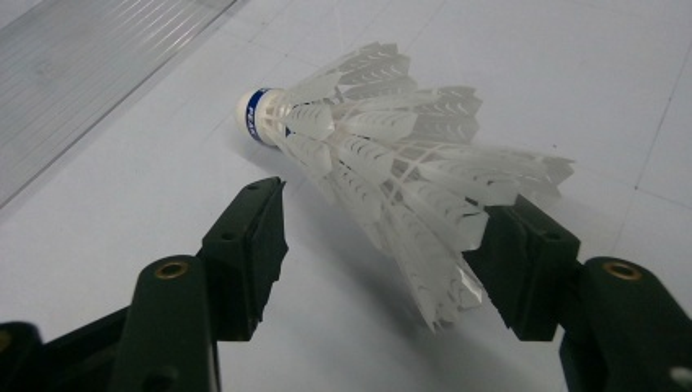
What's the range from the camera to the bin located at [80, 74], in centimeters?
22.3 cm
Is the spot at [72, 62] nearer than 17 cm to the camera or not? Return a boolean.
False
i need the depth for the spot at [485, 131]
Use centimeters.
16.2 cm
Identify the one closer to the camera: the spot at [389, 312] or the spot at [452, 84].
The spot at [389, 312]
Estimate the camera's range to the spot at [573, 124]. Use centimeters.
15.7 cm
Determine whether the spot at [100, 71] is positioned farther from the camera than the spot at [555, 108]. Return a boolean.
True
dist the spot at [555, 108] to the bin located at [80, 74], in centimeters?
27.4 cm
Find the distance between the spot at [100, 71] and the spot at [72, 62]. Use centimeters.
2.6 cm
